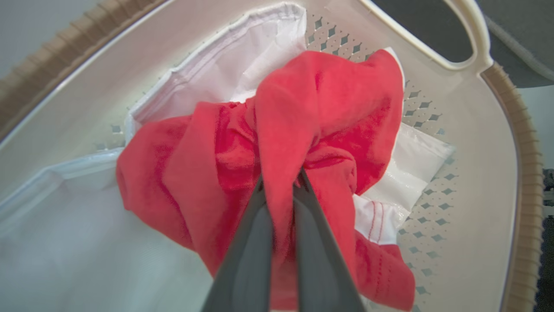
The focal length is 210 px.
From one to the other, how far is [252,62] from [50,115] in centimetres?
13.2

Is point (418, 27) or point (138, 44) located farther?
point (418, 27)

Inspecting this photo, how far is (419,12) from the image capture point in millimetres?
229

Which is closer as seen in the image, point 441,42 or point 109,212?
point 109,212

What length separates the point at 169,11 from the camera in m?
0.108

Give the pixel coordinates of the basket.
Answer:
(476, 152)

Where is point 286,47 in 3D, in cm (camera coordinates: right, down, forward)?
(0.8, -8.7, 18.1)

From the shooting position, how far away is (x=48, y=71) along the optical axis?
0.080m

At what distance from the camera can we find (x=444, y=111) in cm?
15.8

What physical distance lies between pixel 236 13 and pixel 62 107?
0.116m

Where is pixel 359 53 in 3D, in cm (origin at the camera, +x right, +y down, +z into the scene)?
(6.8, -7.9, 17.4)

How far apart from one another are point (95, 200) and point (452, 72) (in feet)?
0.789

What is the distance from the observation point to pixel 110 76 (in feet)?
0.337

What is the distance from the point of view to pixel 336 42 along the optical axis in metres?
0.174

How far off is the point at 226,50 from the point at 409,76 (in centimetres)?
14.1

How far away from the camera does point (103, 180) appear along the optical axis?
120 mm

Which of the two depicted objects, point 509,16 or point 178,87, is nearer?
point 178,87

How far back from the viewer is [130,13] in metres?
0.093
